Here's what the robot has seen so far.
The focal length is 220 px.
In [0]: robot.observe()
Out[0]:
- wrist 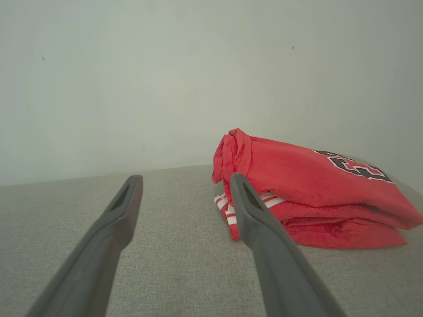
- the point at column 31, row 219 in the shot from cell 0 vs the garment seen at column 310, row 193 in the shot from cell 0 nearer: The garment seen at column 310, row 193 in the shot from cell 0.
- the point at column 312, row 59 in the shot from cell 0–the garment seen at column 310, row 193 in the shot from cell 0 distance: 434 millimeters.
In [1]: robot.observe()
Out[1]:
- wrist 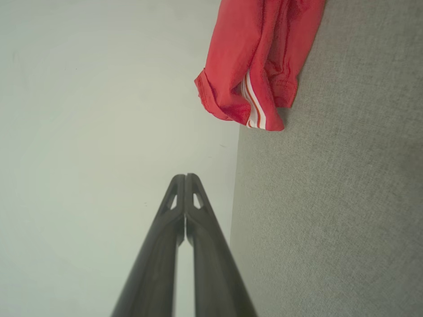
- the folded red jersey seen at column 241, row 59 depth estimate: 236 millimeters.
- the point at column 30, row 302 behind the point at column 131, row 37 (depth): 198 millimeters.
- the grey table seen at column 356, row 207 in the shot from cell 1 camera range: 163 millimeters.
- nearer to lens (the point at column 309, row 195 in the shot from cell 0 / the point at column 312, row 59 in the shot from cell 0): The point at column 309, row 195 in the shot from cell 0.
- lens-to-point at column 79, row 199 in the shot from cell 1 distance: 663 millimeters.
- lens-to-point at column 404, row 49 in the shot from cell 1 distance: 134 millimeters.
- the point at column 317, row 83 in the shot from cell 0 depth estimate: 571 millimeters.
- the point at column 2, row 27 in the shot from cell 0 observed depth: 466 millimeters.
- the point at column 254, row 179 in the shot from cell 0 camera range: 242 millimeters.
